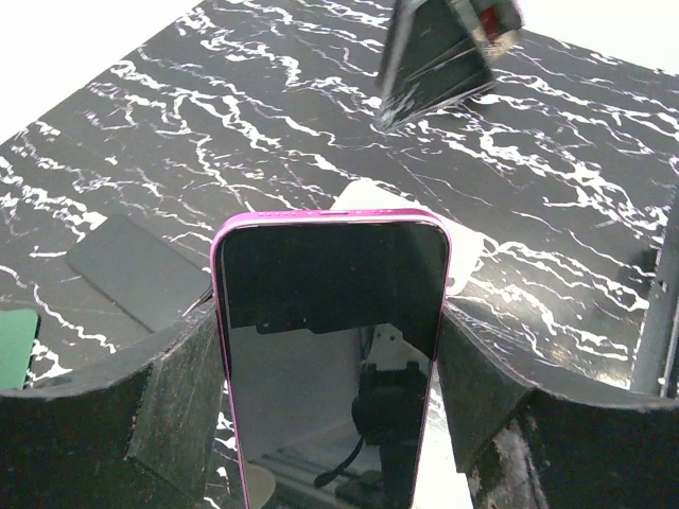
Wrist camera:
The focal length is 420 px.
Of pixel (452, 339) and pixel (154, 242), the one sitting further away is pixel (154, 242).
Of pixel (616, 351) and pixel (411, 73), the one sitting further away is pixel (616, 351).
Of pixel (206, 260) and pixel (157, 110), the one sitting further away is pixel (157, 110).
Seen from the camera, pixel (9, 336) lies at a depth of 0.364 metres.
